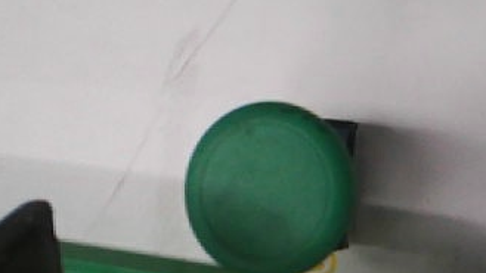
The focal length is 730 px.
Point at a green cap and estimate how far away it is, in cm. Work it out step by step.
Location: (269, 174)
Edge pixels: (187, 182), (352, 196)
Size in pixels = sqrt((352 - 187)**2 + (196 - 182)**2) = 166 px
Physical size ~ 3.8 cm
Depth = focal length * physical size / size in pixels = 730 * 3.8 / 166 = 16.7 cm
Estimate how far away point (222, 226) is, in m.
0.163
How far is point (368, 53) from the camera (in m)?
0.241
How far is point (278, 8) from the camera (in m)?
0.249
